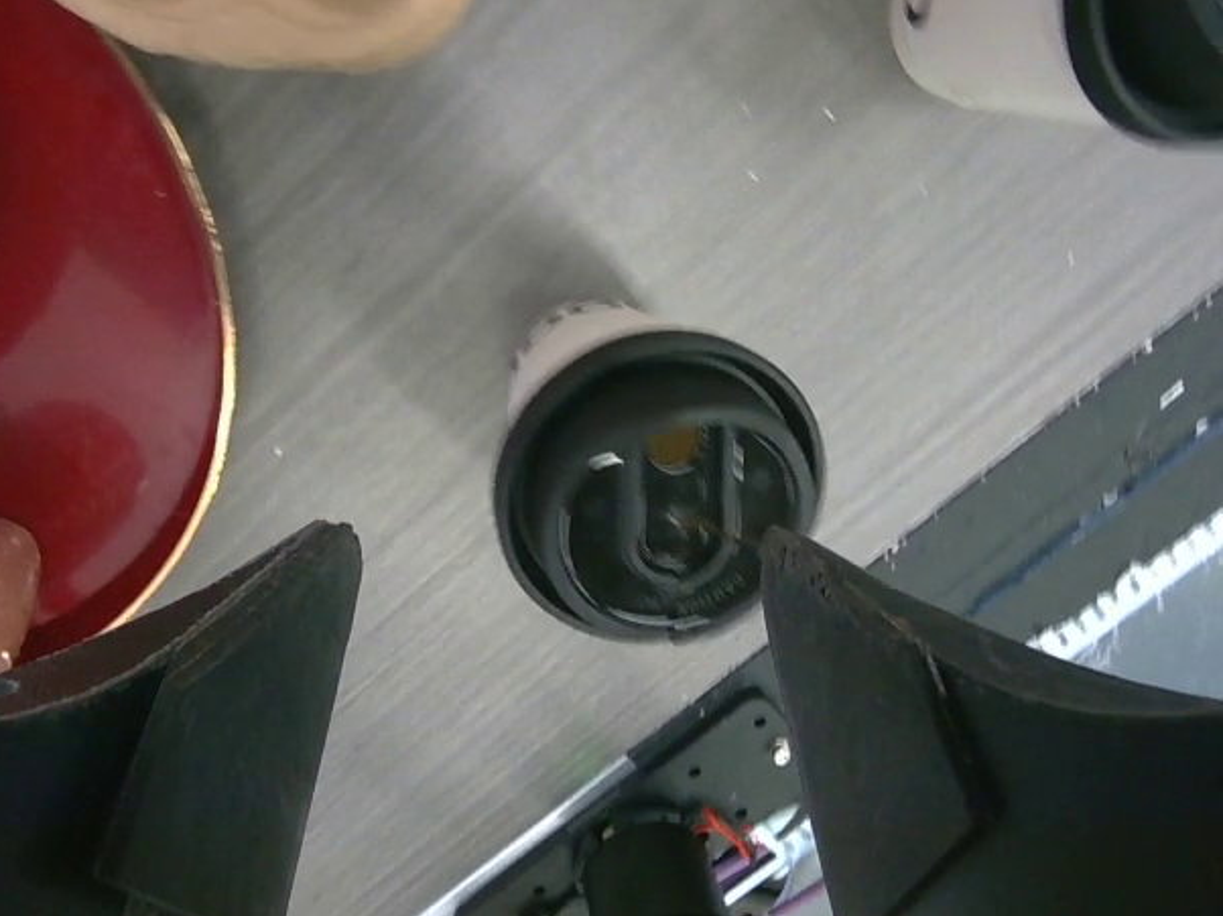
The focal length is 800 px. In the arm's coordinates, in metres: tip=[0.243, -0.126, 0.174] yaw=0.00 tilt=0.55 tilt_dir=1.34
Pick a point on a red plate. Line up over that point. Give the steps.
Red plate: pixel (78, 372)
Going straight down, the gripper lands at: (531, 450)
Gap right in the picture ≈ -0.148 m
Gap up in the picture ≈ -0.005 m, after correcting for the viewing angle (in raw pixels, the point is above the landing spot)
Picture right, in the arm's axes = (cos(yaw), sin(yaw)) = (cos(0.00), sin(0.00)) = (1.000, 0.000)
Picture up, in the arm's axes = (-sin(yaw), cos(yaw)) = (0.000, 1.000)
Move = gap right × picture right + gap up × picture up = -0.148 × (1.000, 0.000) + (-0.005) × (0.000, 1.000) = (-0.148, -0.005) m
New position = tip + move = (0.243, -0.126) + (-0.148, -0.005) = (0.095, -0.131) m
Distance to move = √((-0.148)² + (-0.005)²) = 0.148 m
Lined up already (within 0.02 m)? 0.148 ≥ 0.02, so no
